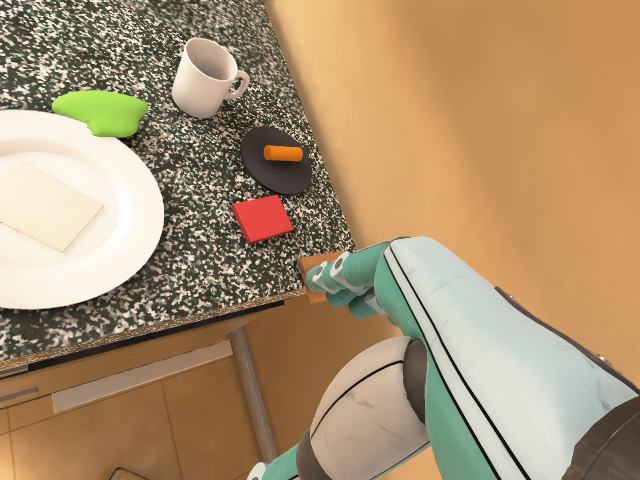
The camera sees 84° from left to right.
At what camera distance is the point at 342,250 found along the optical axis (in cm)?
68.6

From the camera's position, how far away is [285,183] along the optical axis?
660mm

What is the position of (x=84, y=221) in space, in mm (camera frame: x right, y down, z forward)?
(-296, -23, 446)

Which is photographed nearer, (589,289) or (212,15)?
(589,289)

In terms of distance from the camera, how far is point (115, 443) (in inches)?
43.43

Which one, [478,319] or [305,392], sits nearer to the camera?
[478,319]

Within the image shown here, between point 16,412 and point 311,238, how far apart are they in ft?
3.42

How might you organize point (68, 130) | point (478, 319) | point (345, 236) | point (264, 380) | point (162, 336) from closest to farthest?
point (478, 319) → point (68, 130) → point (162, 336) → point (345, 236) → point (264, 380)

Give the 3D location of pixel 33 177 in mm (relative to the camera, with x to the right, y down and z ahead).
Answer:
(-350, -76, 434)

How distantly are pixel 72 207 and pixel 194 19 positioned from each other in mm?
482

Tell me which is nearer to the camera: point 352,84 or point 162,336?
point 162,336

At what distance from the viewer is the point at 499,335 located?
0.08m

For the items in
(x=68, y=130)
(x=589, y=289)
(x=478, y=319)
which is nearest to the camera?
(x=478, y=319)

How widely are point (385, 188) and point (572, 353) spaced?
2.326 ft

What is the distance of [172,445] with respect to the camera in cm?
118.3

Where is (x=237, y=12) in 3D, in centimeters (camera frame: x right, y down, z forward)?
(-18.4, -50.9, 79.4)

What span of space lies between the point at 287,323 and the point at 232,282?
0.63 meters

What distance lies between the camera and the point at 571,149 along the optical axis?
50.1cm

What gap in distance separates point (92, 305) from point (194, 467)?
1044 millimetres

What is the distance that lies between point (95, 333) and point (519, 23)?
71.9cm

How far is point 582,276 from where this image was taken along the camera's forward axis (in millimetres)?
506

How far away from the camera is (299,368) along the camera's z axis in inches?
43.27

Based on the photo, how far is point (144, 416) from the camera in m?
1.17
